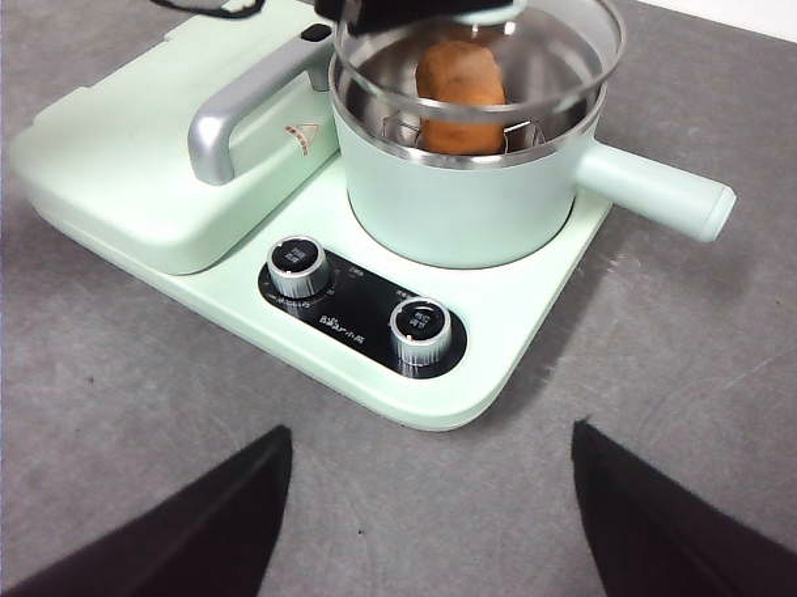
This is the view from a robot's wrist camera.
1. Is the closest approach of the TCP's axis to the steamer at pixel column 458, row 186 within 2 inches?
yep
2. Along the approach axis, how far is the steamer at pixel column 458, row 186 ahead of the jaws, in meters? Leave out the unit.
0.20
